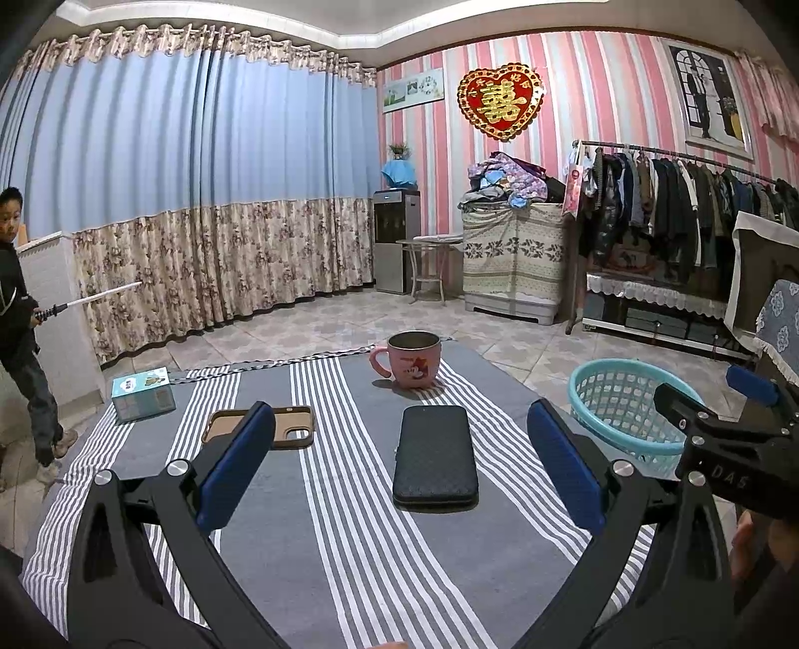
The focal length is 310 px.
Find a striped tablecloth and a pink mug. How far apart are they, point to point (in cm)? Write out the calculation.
Striped tablecloth: pixel (349, 538), depth ≈ 20.8 cm
Pink mug: pixel (414, 360), depth ≈ 42.4 cm
Difference in the image plane ≈ 14.2 cm
Depth difference = 42.4 - 20.8 = 21.6 cm
Straight-line distance = √(difference in the image plane² + depth difference²) = √(14.2² + 21.6²) = 25.8 cm
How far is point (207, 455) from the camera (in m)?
0.069
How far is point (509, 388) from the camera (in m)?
0.440
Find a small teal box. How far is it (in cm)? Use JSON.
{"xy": [142, 394], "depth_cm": 32.8}
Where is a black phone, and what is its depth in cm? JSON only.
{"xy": [434, 457], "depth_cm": 28.8}
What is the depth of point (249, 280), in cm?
232.5
